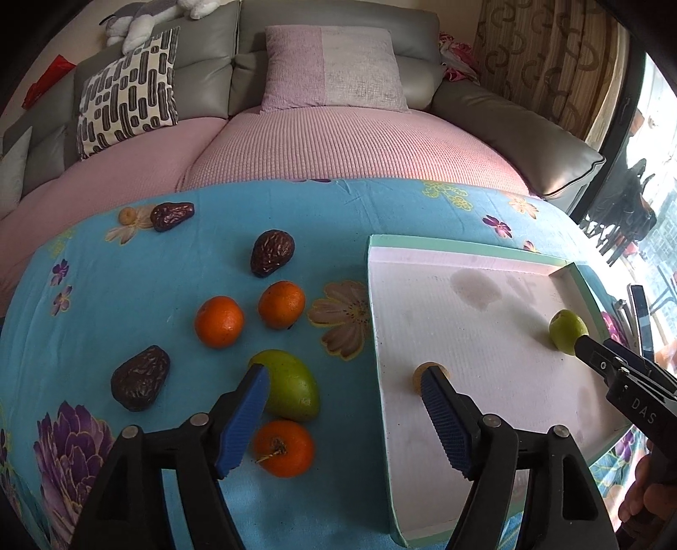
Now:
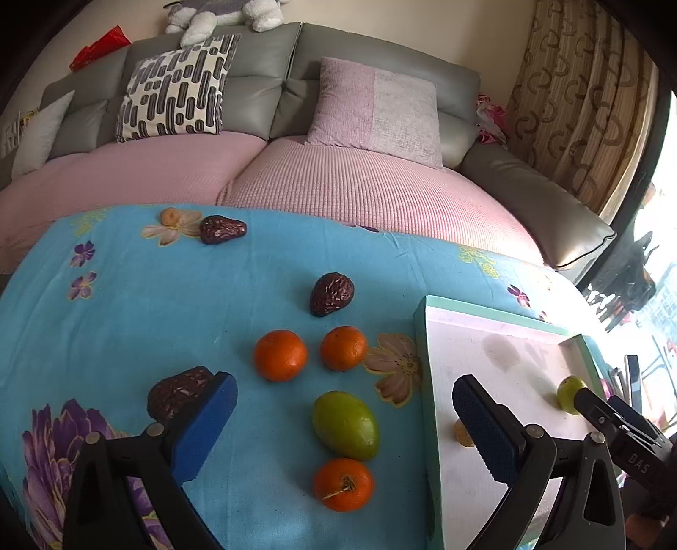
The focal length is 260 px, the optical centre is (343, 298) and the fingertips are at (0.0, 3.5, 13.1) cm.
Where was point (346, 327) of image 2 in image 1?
[279, 283]
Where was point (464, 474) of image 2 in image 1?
[431, 433]
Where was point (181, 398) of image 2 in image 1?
[135, 377]
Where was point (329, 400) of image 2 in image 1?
[258, 360]
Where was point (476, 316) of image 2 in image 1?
[441, 251]
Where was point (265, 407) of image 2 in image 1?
[212, 374]
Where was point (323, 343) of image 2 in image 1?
[260, 303]
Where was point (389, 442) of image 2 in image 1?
[335, 400]
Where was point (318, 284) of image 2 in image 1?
[256, 244]
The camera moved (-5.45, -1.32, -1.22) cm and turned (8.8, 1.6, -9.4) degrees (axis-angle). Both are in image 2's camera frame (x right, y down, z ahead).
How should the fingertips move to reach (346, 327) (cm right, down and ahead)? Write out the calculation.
Same point in image 1: (279, 283)
Lens distortion: small
With the camera's turn undone = (279, 283) rotated by (-8.8, -1.6, 9.4) degrees = (271, 312)
Parallax in x = 271 - 346 = -75 px
Pixels from centre = 271 - 343 = -72 px
Depth = (focal length * move right - pixels from centre * move ahead) / parallax = (260 * (-5.45) - (-72) * (-1.22)) / (-75) = (-1417 - 87.84) / (-75) = -1504.84 / (-75) = 20.1 cm
Right of the camera = (x - centre x) * depth / focal length = (346 - 343) * 20.1 / 260 = 0.2 cm
Down from the camera = (y - centre y) * depth / focal length = (327 - 298) * 20.1 / 260 = 2.2 cm
Offset = (right, down, depth) - fingertips = (0.2, 2.2, 20.1) - (0.0, 3.5, 13.1) = (0.2, -1.3, 7.0) cm
Between the fingers? no
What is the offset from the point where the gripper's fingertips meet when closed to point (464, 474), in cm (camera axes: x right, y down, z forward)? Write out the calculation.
Same point in image 1: (431, 433)
Lens distortion: too large to triangulate
Depth: about 15.0 cm
Right of the camera: about 9.4 cm
Down from the camera: about 13.6 cm
Offset = (right, down, depth) - fingertips = (9.4, 13.6, 15.0) - (0.0, 3.5, 13.1) = (9.4, 10.1, 1.9) cm
Between the fingers? no
